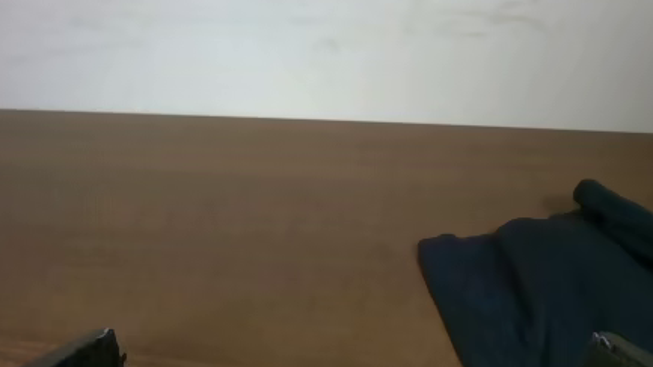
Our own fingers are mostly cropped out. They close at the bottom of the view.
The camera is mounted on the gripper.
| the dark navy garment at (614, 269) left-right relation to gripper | Right. |
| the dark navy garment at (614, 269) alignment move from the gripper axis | Right 19.1 centimeters / down 13.8 centimeters. |
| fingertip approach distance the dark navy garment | 22.4 centimeters. |
